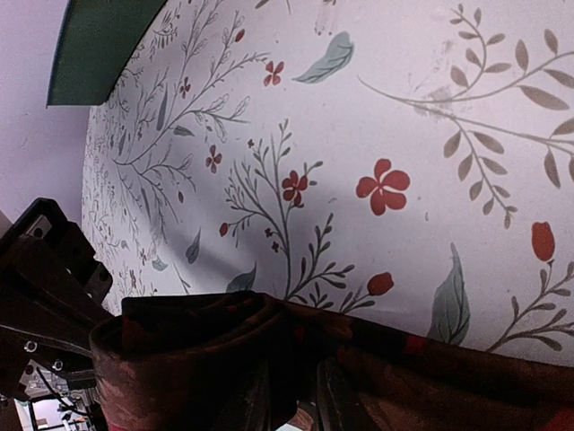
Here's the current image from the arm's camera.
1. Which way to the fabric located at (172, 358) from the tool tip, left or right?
Left, no doubt.
